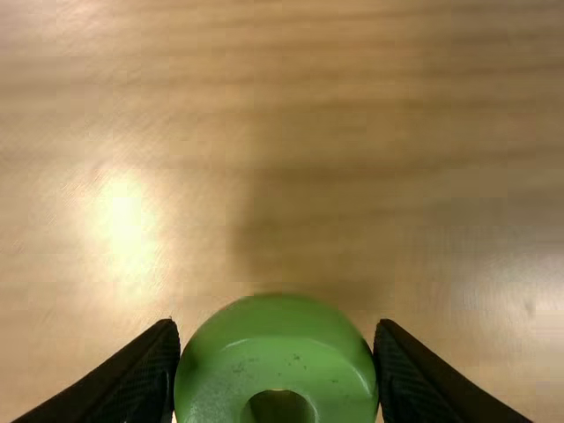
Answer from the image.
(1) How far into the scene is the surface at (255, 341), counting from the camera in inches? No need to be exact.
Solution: Roughly 3 inches.
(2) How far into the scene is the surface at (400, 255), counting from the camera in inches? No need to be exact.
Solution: Roughly 5 inches.
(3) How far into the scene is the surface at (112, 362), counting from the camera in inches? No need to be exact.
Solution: Roughly 3 inches.
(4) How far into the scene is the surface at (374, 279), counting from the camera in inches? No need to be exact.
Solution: Roughly 5 inches.
